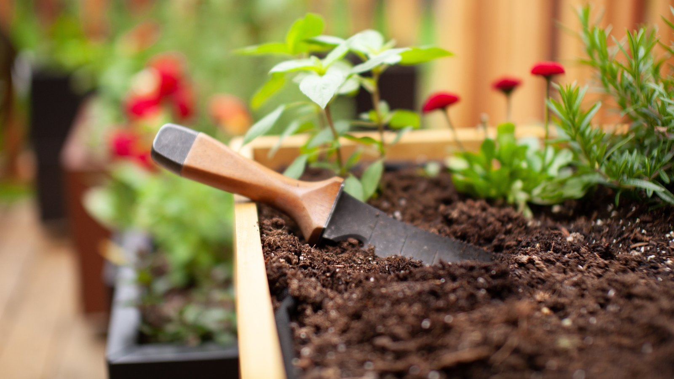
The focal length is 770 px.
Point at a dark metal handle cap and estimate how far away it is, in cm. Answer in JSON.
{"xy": [172, 146], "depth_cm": 53.2}
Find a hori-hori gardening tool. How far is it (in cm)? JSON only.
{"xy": [303, 199], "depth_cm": 54.0}
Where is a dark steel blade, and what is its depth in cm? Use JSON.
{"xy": [394, 235], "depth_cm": 53.0}
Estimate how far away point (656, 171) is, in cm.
52.1
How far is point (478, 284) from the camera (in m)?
0.448
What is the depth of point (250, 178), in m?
0.542
